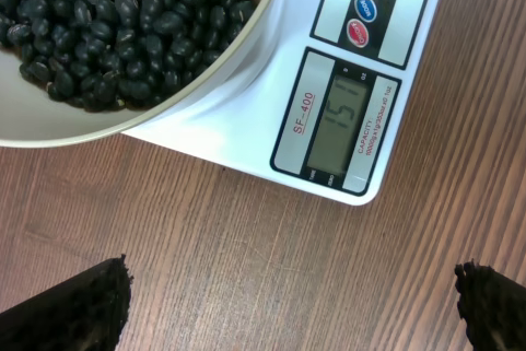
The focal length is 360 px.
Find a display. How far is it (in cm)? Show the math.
Pixel: (337, 132)
Endpoints: (325, 170), (352, 79)
Apparent size = √((352 − 325)² + (170 − 79)²) = 95 px
True size ≈ 5.1 cm
Depth = focal length × true size / apparent size = 360 × 5.1 / 95 = 19.3 cm
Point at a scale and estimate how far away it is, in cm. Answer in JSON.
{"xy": [295, 125], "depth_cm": 18.8}
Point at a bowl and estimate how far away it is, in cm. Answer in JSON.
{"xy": [7, 115], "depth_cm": 13.5}
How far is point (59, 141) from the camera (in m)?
0.107
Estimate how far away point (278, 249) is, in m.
0.210
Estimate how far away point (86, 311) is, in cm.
7.7
